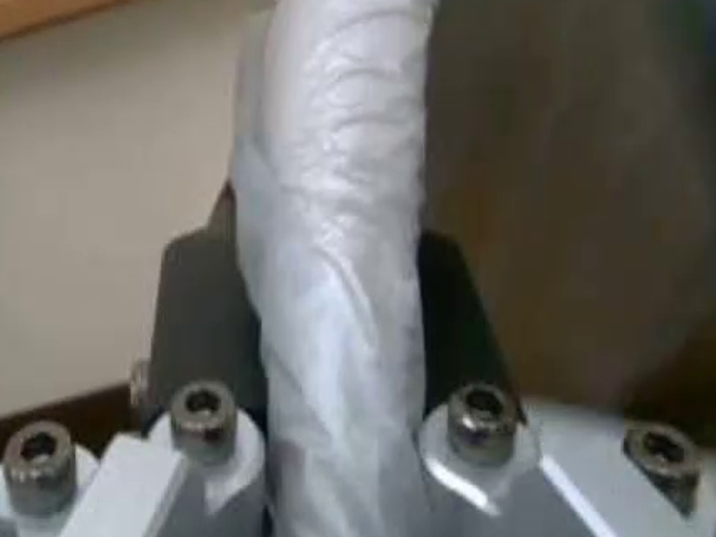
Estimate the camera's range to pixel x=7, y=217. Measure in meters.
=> 0.378 m from the camera.
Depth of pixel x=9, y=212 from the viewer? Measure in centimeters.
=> Looks like 37.8 cm.
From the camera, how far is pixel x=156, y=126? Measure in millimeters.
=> I'd estimate 379 mm.
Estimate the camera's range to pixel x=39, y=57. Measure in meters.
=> Its depth is about 0.356 m.
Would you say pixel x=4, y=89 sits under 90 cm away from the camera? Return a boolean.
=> True
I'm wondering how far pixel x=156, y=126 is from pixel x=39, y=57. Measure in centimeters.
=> Somewhere around 6.0 cm.
